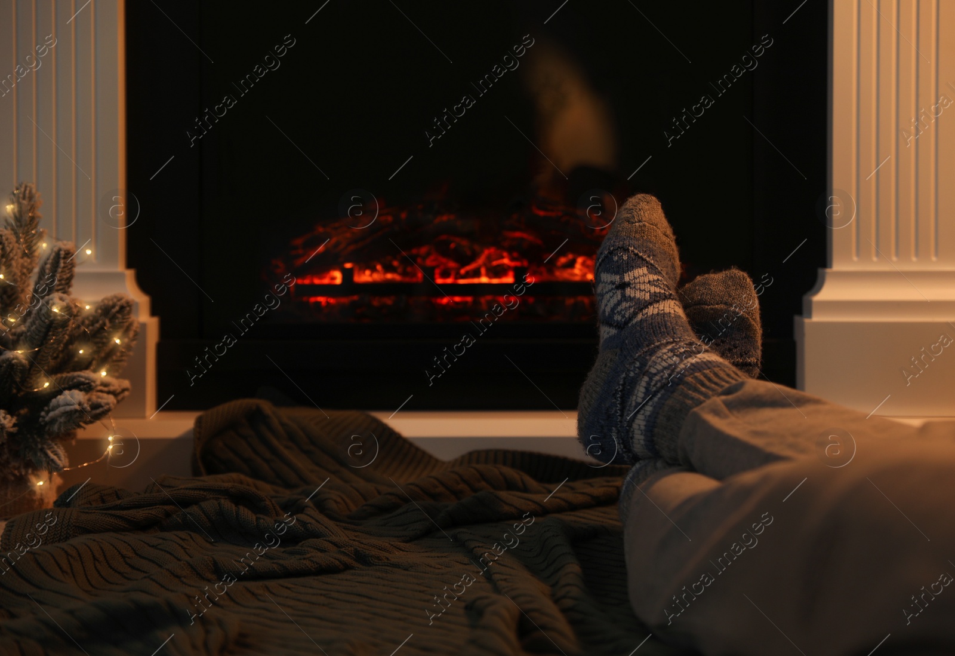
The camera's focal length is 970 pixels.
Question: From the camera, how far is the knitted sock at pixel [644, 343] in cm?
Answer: 87.9 cm

